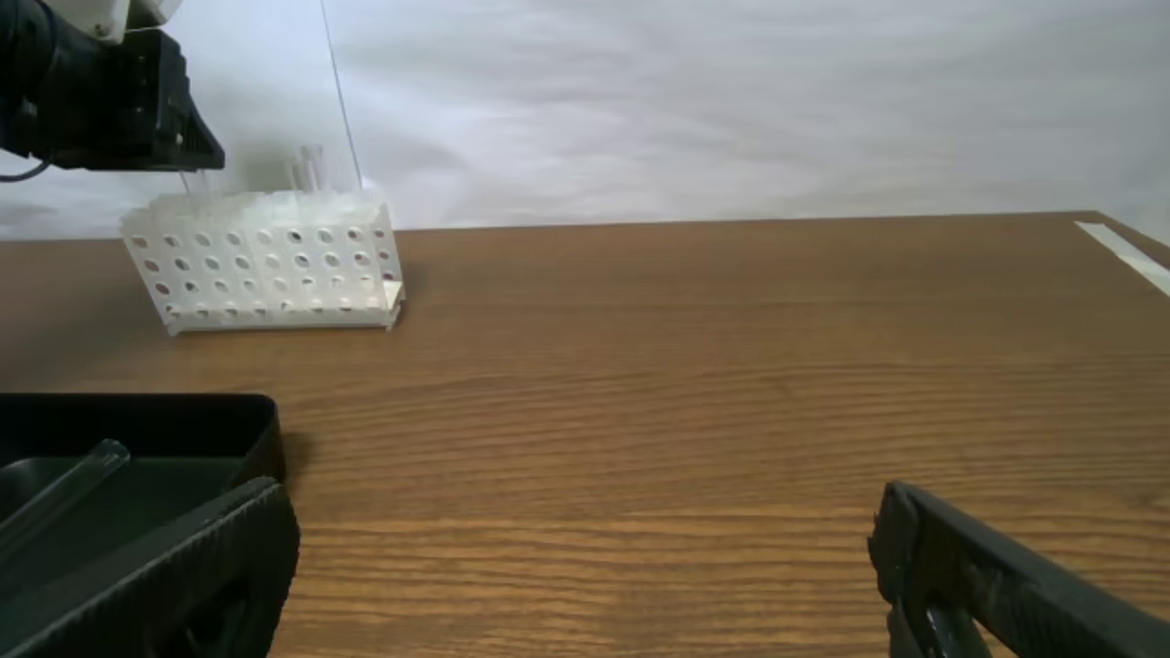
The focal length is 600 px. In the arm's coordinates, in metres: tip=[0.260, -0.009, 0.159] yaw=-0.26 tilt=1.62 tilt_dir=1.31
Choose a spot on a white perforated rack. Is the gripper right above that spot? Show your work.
White perforated rack: pixel (258, 262)
Spot straight below the gripper: below the picture
Gap right in the picture ≈ -0.263 m
Gap up in the picture ≈ 0.314 m
Picture right, in the arm's axes = (cos(yaw), sin(yaw)) = (cos(-0.26), sin(-0.26)) = (0.966, -0.257)
Picture up, in the arm's axes = (-sin(yaw), cos(yaw)) = (0.257, 0.966)
Move = gap right × picture right + gap up × picture up = -0.263 × (0.966, -0.257) + 0.314 × (0.257, 0.966) = (-0.173, 0.371) m
Target = tip + move = (0.260, -0.009) + (-0.173, 0.371) = (0.087, 0.362) m
Length of the move = √((-0.173)² + 0.371²) = 0.409 m
Lined up (within 0.02 m)? 0.409 ≥ 0.02, so no
